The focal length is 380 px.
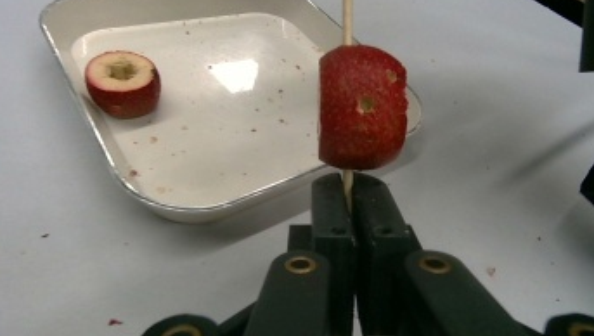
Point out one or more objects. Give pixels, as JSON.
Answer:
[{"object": "pale tray", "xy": [103, 139]}, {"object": "thin skewer", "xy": [347, 9]}]

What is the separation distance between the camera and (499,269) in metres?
0.156

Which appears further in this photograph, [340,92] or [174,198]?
[174,198]

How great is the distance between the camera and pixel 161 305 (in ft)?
0.392

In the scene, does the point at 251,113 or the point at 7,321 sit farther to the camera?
the point at 251,113

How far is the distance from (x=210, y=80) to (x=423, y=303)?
16.5cm

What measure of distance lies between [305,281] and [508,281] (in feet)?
0.420

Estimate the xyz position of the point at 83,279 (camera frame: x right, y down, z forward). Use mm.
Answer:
(-68, 36, 120)

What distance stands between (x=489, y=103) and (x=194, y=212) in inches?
8.30

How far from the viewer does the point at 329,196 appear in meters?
0.091

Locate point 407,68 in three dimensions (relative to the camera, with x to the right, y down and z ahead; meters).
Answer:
(0.075, -0.067, 0.255)

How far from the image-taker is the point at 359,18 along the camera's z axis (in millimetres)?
291

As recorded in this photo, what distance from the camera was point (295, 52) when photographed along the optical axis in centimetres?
23.1

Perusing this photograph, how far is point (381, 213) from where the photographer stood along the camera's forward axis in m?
0.081

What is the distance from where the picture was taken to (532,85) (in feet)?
0.913

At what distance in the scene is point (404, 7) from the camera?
32.4 centimetres

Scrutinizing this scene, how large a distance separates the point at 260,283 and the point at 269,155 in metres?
0.060

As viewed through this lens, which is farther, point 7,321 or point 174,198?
point 174,198
